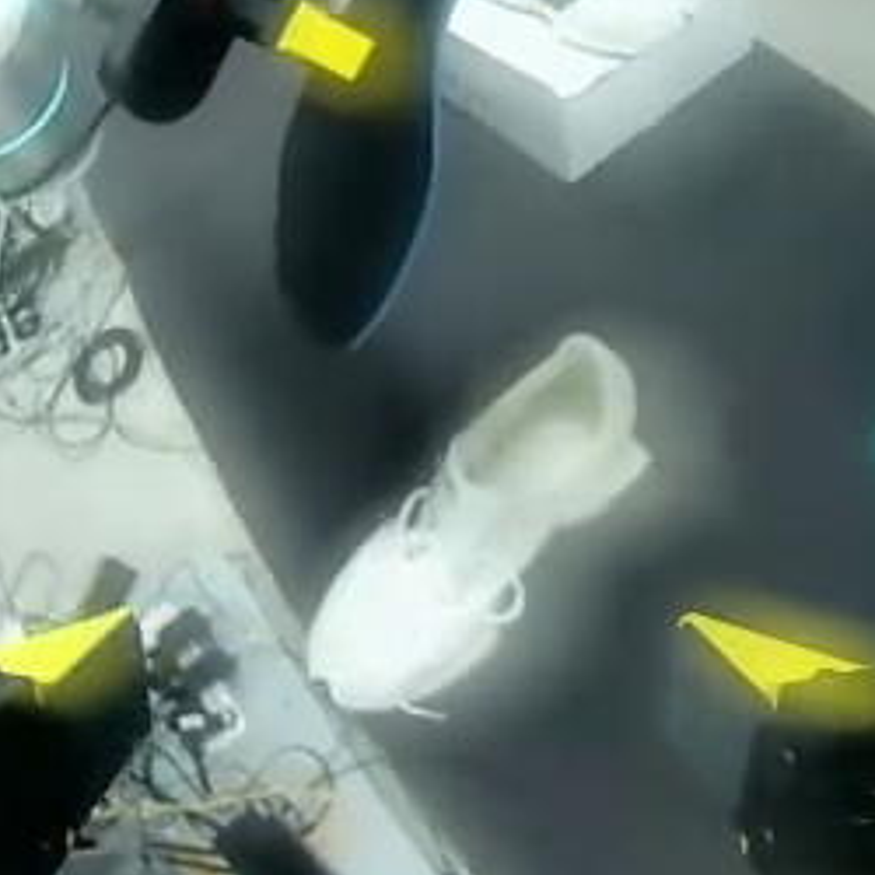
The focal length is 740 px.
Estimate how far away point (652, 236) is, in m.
0.603
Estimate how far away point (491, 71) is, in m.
0.625
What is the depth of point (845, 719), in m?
0.064
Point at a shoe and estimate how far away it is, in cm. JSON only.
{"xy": [477, 526], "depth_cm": 40.7}
